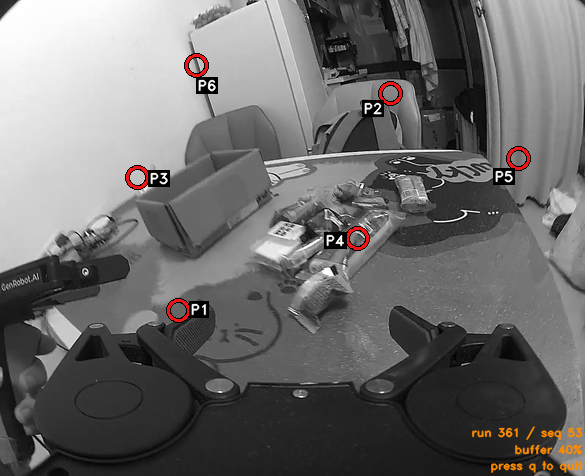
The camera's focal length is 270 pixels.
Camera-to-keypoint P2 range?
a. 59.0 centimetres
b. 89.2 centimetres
b
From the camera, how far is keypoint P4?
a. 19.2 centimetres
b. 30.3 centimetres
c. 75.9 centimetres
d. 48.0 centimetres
b
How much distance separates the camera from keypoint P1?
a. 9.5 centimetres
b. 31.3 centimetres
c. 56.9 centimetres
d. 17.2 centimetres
b
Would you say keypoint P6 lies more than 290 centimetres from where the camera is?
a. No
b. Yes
a
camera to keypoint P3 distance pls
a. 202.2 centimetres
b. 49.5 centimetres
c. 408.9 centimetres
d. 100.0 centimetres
d
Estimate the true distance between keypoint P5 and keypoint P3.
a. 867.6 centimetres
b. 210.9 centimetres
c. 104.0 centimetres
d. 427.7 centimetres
b
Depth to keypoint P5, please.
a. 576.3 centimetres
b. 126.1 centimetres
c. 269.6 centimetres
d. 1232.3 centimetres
b
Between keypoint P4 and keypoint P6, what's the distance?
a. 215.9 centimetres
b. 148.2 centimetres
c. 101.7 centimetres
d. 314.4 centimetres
b
